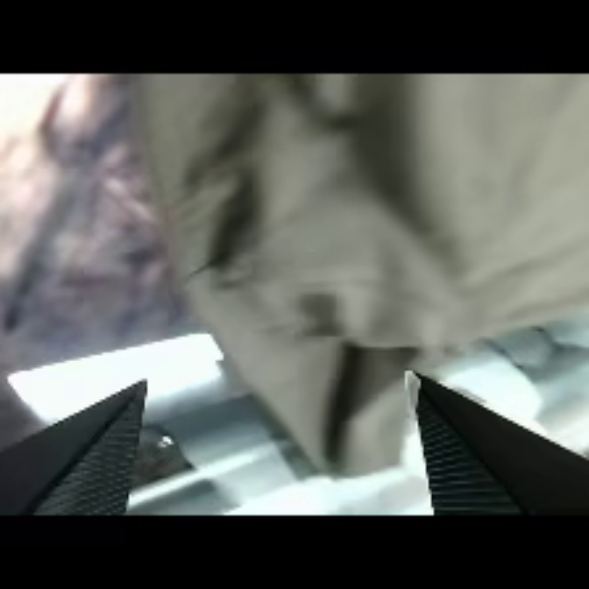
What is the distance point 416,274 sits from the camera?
353 mm

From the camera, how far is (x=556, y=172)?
1.223ft

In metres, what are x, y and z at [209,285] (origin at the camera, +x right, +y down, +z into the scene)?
(-0.030, -0.009, 0.294)

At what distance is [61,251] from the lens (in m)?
0.257

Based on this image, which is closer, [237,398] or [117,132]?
[117,132]

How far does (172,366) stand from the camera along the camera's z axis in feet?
1.064

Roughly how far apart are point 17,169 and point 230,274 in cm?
10.2

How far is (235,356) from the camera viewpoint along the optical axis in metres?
0.324

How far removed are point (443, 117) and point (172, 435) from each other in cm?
21.8

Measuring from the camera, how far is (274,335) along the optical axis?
32.6cm

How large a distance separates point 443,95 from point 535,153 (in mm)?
92

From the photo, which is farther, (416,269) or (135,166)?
(416,269)

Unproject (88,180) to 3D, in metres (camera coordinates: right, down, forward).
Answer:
(-0.073, -0.049, 0.247)

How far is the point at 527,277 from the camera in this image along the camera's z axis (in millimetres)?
420

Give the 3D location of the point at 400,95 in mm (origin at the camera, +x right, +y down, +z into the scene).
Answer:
(56, -92, 279)

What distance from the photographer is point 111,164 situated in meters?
0.249

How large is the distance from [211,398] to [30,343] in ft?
0.368

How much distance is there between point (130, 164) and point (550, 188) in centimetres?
25.7

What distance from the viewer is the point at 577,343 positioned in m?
0.576

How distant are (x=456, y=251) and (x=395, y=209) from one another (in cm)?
6.2

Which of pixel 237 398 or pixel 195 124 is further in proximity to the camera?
pixel 237 398
